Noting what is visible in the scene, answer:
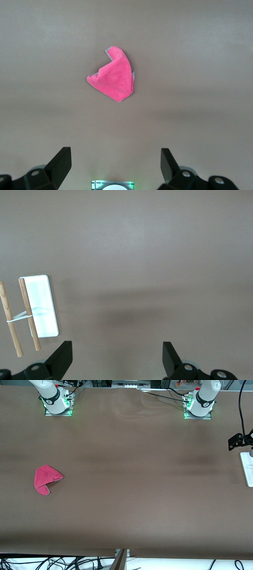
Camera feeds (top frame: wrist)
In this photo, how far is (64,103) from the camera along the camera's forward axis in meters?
0.597

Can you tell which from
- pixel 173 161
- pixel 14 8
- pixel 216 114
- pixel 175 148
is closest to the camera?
pixel 173 161

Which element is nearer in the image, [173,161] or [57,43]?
[173,161]

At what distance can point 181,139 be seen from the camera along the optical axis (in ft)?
2.115

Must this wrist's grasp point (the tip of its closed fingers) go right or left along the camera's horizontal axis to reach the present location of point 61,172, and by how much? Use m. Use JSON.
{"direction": "left", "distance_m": 0.045}

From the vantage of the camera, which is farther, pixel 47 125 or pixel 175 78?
pixel 47 125

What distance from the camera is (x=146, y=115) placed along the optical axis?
0.614 metres

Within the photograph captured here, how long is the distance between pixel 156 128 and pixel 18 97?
55.5cm

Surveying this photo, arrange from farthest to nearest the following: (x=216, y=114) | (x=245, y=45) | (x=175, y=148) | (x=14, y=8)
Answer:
1. (x=175, y=148)
2. (x=216, y=114)
3. (x=245, y=45)
4. (x=14, y=8)

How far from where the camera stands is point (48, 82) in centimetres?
57.4

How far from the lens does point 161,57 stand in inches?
21.79

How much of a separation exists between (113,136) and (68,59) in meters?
0.350

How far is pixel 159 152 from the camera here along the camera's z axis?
661 millimetres

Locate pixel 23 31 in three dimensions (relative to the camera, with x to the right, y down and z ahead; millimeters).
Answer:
(-360, -223, 524)

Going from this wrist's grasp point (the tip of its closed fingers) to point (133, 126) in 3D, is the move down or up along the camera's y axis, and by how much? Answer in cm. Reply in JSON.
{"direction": "down", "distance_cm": 6.6}

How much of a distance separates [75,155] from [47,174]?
0.610 m

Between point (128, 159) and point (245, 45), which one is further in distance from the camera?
point (128, 159)

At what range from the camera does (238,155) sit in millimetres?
671

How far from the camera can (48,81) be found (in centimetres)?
57.3

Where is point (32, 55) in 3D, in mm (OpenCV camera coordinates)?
(-342, -143, 547)

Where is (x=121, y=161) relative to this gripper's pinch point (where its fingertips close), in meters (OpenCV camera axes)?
(-0.016, 0.234, 0.510)

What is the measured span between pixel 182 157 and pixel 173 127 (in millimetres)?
159

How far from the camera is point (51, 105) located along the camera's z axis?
599 millimetres

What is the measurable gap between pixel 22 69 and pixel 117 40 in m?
0.368

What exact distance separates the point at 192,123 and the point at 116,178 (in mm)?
424

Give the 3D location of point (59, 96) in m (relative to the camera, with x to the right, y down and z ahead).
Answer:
(-0.261, 0.004, 0.589)

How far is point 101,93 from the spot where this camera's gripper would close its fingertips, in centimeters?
43.9
